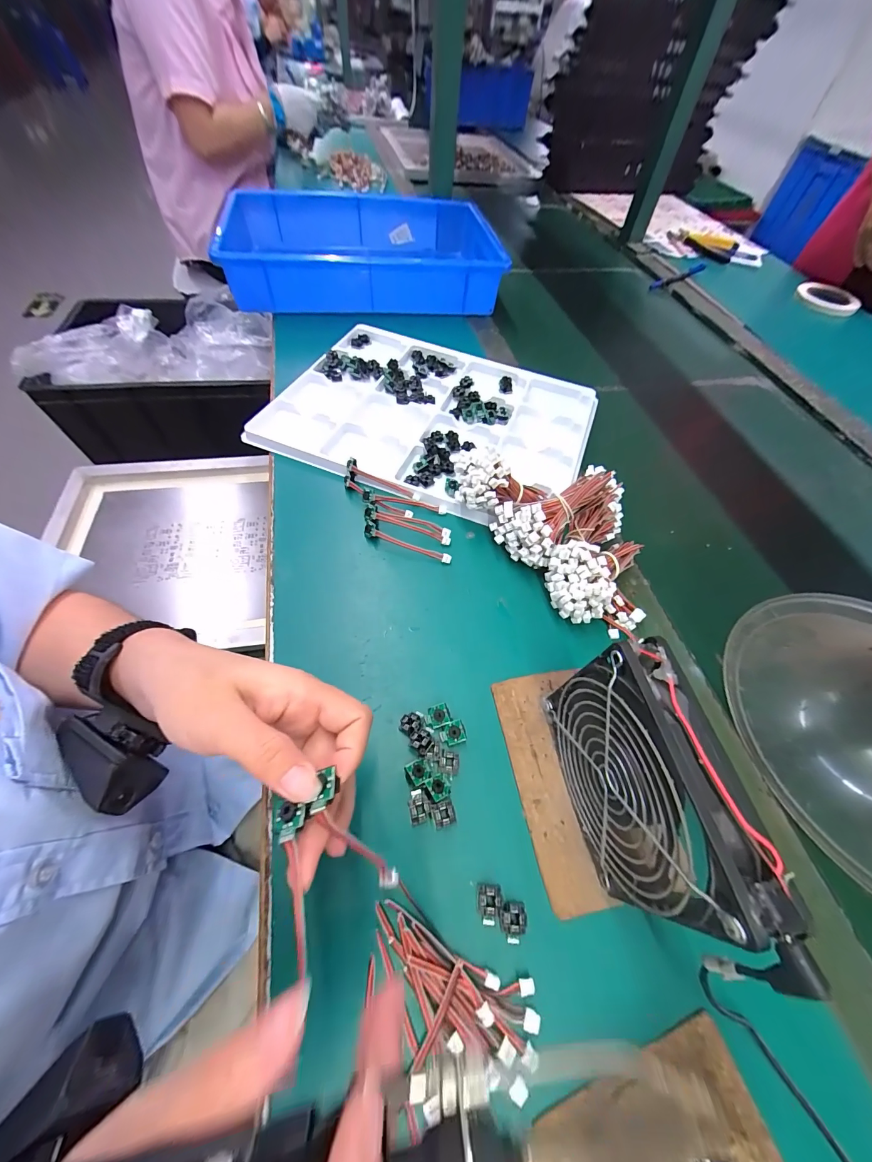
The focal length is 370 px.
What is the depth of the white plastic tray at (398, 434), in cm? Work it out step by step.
Opposite edges: (281, 390), (578, 476)
Real size ≈ 38.2 cm
Apparent size = √((578 − 281)² + (476 − 390)²) = 309 px
Distance = focal length × real size ÷ apparent size = 370 × 38.2 ÷ 309 = 45.7 cm
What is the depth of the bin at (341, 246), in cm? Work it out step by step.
Opposite edges: (209, 252), (509, 256)
Real size ≈ 50.0 cm
Apparent size = √((509 − 209)² + (256 − 252)²) = 300 px
Distance = focal length × real size ÷ apparent size = 370 × 50.0 ÷ 300 = 61.7 cm
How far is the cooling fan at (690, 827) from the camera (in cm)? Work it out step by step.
Opposite edges: (621, 640), (809, 999)
Real size ≈ 22.5 cm
Apparent size = √((809 − 621)² + (999 − 640)²) = 405 px
Distance = focal length × real size ÷ apparent size = 370 × 22.5 ÷ 405 = 20.6 cm
